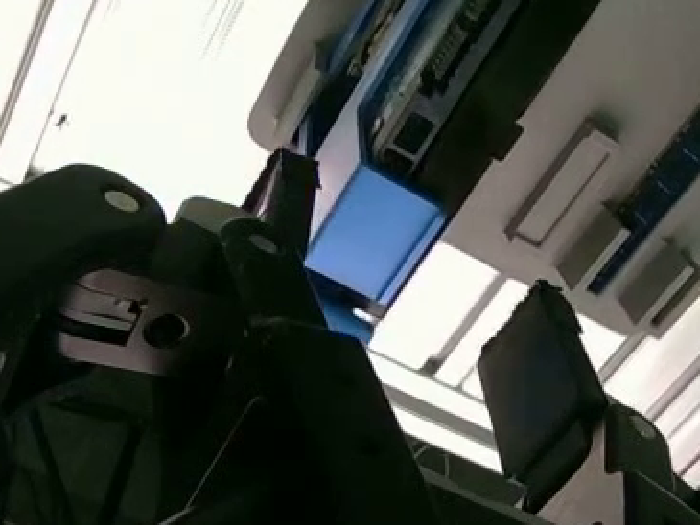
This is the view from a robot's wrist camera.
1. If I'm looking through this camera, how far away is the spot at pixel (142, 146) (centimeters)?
Estimated at 31.7 cm.
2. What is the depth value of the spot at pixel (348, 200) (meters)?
I'd say 0.158 m.
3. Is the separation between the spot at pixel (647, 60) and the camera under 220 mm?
no
